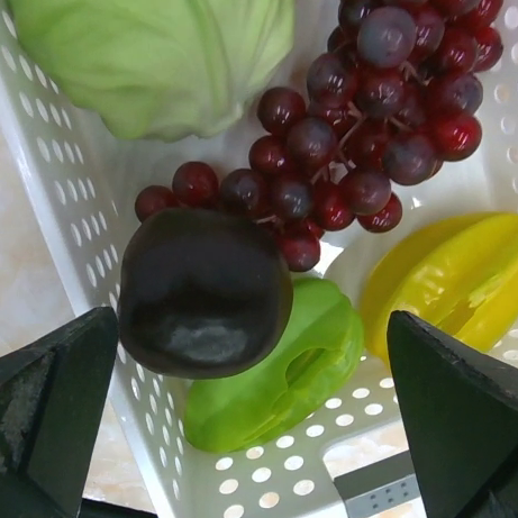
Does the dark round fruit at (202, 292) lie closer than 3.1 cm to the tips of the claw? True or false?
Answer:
true
